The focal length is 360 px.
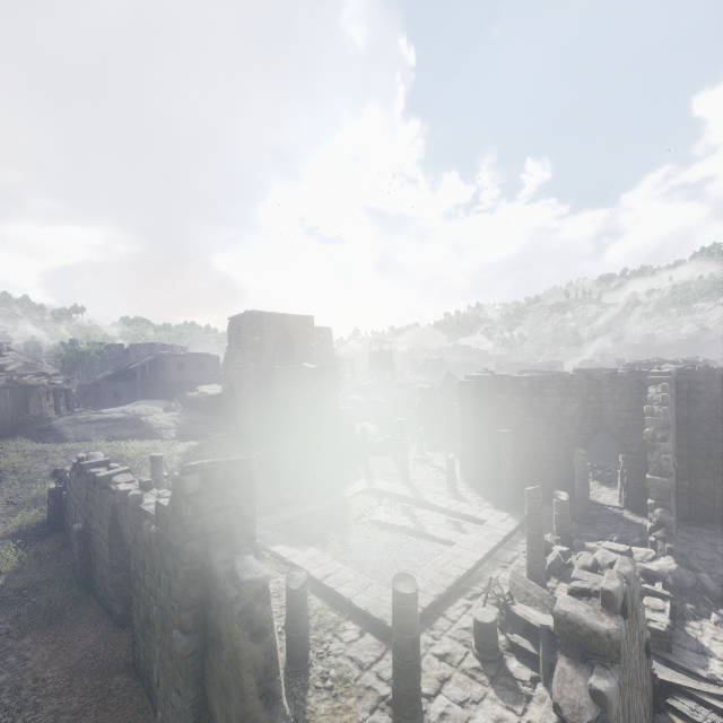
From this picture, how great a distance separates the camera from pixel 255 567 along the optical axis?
5.82 metres

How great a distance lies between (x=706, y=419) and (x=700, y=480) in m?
2.76

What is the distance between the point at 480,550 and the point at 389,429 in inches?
1091

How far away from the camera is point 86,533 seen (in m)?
11.8

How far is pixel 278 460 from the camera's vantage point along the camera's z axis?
23.9 metres

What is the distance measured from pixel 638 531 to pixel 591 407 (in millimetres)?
6016

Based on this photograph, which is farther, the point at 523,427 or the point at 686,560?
the point at 523,427

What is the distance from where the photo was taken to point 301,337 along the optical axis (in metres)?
31.6

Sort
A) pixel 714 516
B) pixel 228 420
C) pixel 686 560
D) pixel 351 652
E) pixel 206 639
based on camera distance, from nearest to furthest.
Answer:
1. pixel 206 639
2. pixel 351 652
3. pixel 686 560
4. pixel 714 516
5. pixel 228 420

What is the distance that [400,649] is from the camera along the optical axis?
6.68 m

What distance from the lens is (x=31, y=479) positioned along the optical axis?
19.1 metres

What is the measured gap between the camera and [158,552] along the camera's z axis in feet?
21.3

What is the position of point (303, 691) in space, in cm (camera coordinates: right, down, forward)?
(-134, 759, 830)

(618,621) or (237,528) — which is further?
(237,528)

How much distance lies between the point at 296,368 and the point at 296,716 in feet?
65.3

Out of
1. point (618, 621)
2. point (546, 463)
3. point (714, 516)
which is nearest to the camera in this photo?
point (618, 621)

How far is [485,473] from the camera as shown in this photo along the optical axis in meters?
23.2

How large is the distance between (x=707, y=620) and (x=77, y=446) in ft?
102

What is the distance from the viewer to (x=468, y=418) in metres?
23.5

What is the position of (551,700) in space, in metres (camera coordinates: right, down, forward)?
(2.39, 4.26, 4.54)

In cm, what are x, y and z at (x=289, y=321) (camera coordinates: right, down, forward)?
(-612, -342, 3083)

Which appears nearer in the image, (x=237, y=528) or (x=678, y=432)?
(x=237, y=528)

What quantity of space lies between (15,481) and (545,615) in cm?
2469
